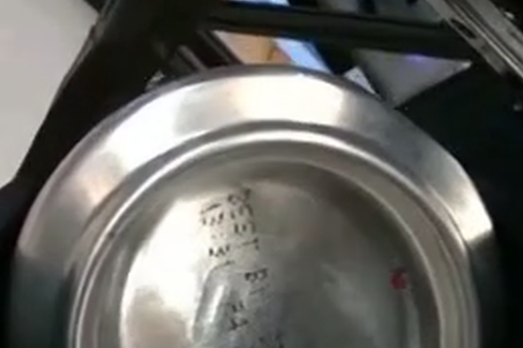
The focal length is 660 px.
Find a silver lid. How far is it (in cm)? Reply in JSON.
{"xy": [253, 302], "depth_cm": 8.4}
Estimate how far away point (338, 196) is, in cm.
8.5
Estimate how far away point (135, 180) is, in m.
0.082
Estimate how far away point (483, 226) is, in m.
0.085
